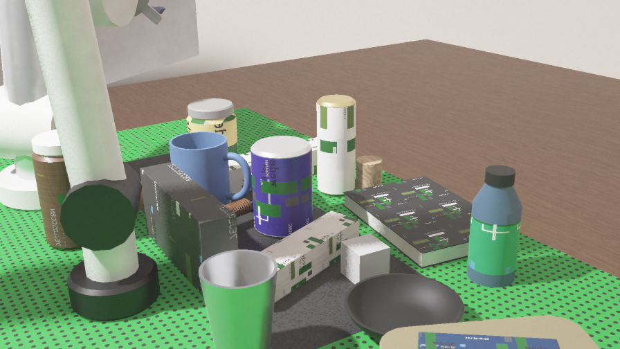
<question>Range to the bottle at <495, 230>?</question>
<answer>~69.5 centimetres</answer>
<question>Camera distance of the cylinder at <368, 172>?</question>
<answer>~94.4 centimetres</answer>
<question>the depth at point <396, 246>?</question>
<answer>~80.7 centimetres</answer>
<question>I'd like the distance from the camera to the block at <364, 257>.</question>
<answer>~71.2 centimetres</answer>
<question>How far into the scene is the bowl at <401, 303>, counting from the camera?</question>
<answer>~68.3 centimetres</answer>
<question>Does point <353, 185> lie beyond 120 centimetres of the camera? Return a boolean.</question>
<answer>false</answer>
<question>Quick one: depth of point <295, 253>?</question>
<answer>~72.1 centimetres</answer>
